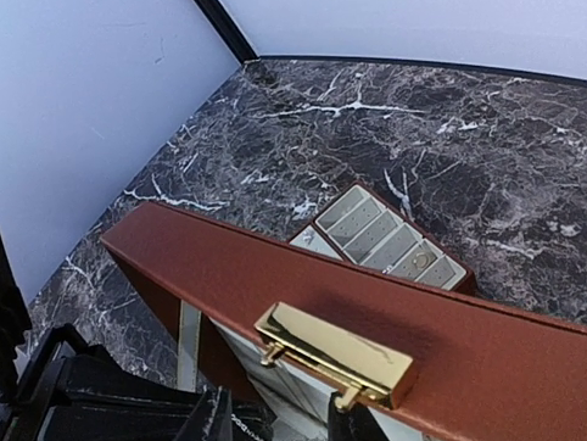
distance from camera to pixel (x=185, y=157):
0.653 m
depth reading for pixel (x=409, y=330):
0.082 m
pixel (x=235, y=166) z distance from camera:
0.561 m
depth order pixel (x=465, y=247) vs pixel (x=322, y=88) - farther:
Pixel (x=322, y=88)
